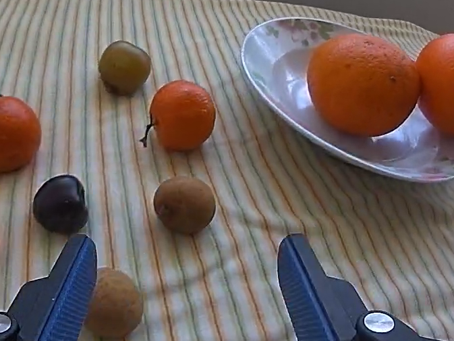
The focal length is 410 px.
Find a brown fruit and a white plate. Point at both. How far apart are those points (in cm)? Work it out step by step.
Brown fruit: pixel (186, 206), depth: about 17.4 cm
White plate: pixel (276, 50), depth: about 28.9 cm
Offset across the image: about 11.1 cm
Depth offset = 28.9 - 17.4 = 11.5 cm
Distance = sqrt(offset across the image^2 + depth offset^2) = sqrt(11.1^2 + 11.5^2) = 16.0 cm
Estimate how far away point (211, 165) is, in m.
0.224
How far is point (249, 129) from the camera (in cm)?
25.2
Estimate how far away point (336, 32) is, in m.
0.320
